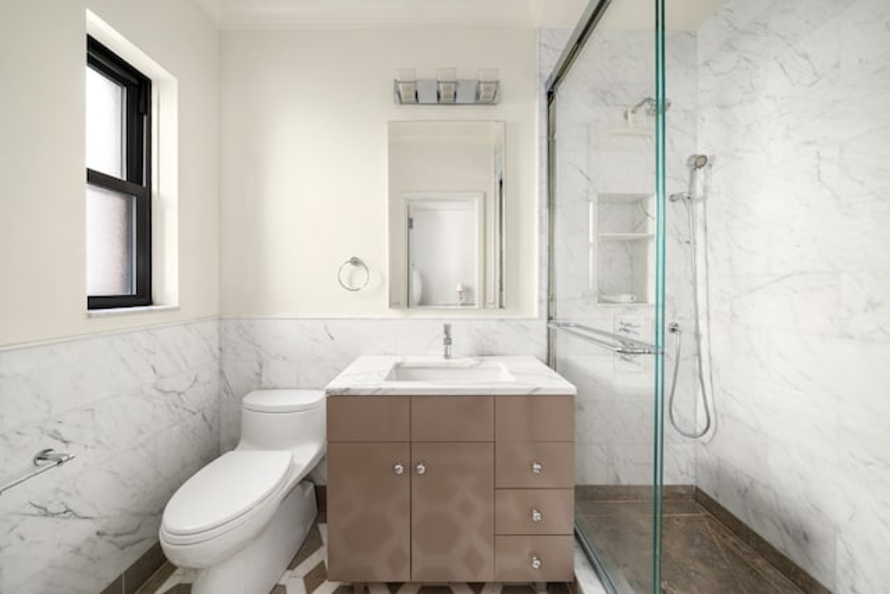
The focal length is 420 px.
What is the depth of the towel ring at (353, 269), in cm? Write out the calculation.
Endpoints: (353, 256), (353, 292)
True span ≈ 18.5 cm
Apparent span = 292 - 256 = 36 px
Depth = focal length × true span / apparent span = 420 × 18.5 / 36 = 215.8 cm
